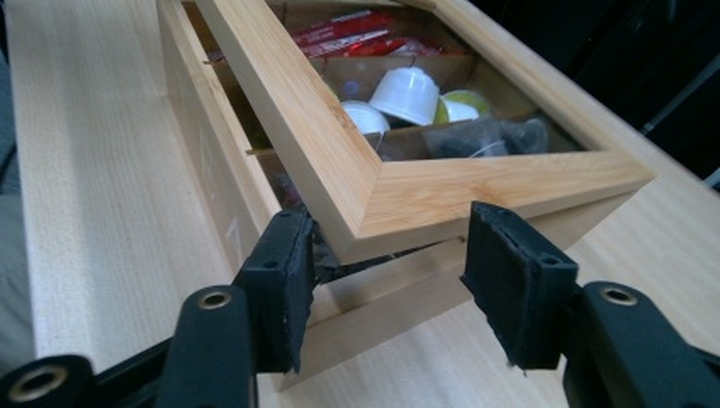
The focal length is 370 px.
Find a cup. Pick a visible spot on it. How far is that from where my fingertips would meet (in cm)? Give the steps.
Where the fingertips would meet: at (388, 225), depth ≈ 11.2 cm
Cup: at (406, 94), depth ≈ 23.5 cm
Forward = object depth - fingertip depth = 23.5 - 11.2 = 12.3 cm
Right of the fingertips ≈ 2.1 cm
Down from the fingertips ≈ -7.6 cm
Total distance = √(forward² + right² + down²) = √(12.3² + 2.1² + (-7.6)²) = 14.6 cm
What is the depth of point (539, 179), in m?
0.166
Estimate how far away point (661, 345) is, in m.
0.054
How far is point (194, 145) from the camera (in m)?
0.214
